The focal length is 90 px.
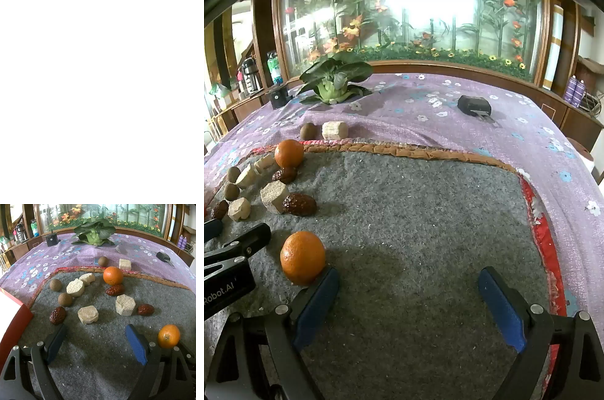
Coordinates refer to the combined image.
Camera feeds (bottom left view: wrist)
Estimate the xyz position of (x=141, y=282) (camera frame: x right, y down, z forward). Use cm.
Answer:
(9.0, -4.1, 17.4)

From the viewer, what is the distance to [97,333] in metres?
0.115

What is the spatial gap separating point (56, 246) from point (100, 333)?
420mm

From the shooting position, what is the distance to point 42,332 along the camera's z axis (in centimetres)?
11.1

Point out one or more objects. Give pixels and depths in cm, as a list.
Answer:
- red date [115,290]: 14.8 cm

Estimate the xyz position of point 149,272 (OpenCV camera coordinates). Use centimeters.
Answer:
(13.3, -7.5, 20.2)

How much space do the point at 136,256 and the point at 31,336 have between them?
347 mm

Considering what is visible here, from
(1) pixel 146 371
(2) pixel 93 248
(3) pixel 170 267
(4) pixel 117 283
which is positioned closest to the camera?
(1) pixel 146 371

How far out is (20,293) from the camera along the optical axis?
167mm

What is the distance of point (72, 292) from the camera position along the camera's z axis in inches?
5.42

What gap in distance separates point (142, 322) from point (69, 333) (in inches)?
4.12

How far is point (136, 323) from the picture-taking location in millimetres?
124

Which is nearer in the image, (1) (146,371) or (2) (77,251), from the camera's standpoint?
(1) (146,371)

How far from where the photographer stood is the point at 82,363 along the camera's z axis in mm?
91

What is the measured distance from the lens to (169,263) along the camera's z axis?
0.869 feet

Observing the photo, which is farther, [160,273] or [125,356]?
[160,273]

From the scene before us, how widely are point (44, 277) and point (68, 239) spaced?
13.10 inches

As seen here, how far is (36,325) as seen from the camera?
0.116m
